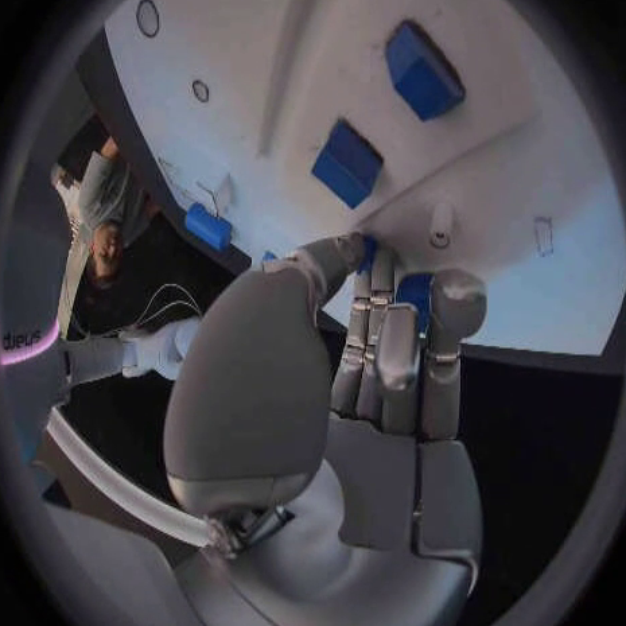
How much more distant from the viewpoint is the surface at (422, 257) than the surface at (387, 127) (meters)? Just the number.
0.052
Report the depth value at the surface at (264, 128). (in meters) Just the number.
0.072
What's the distance from my viewpoint to the surface at (194, 212) (meters)? Just the number.
0.193
